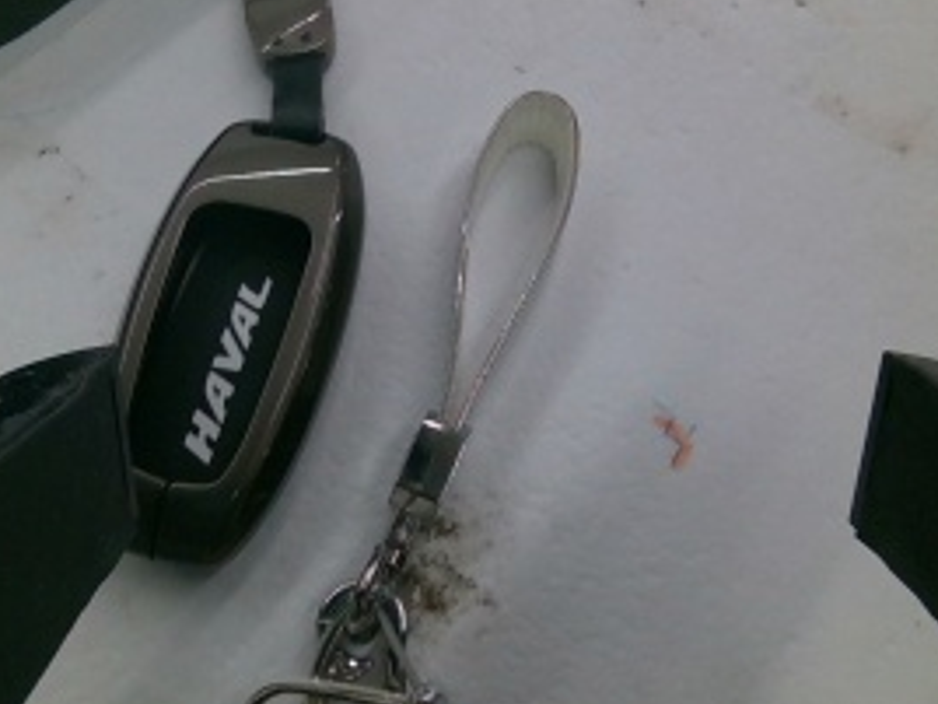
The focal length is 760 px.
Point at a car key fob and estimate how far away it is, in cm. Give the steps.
Pixel: (232, 323)
Edges: (162, 223), (352, 284)
Apparent size = √((352 - 162)² + (284 - 223)²) = 200 px
Physical size ≈ 3.8 cm
Depth = focal length · physical size / apparent size = 760 · 3.8 / 200 = 14.4 cm
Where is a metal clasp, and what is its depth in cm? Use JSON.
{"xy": [288, 15], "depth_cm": 17.8}
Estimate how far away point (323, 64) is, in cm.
17.7
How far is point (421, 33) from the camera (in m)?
0.186
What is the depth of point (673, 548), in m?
0.143
